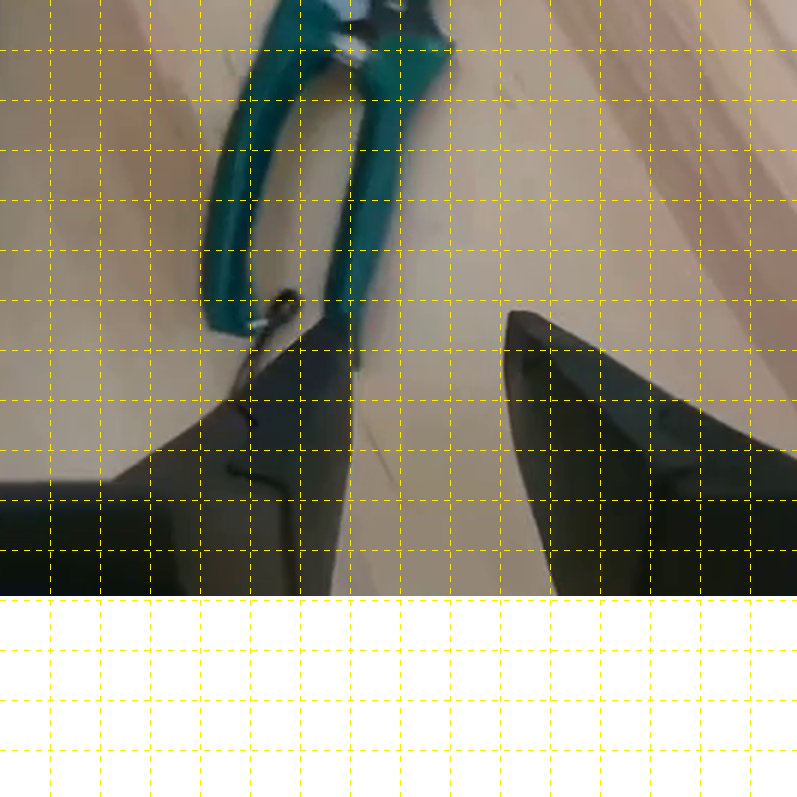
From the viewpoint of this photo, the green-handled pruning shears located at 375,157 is 18.5 centimeters away.
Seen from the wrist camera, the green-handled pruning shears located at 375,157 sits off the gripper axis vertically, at 0.8 centimeters up.
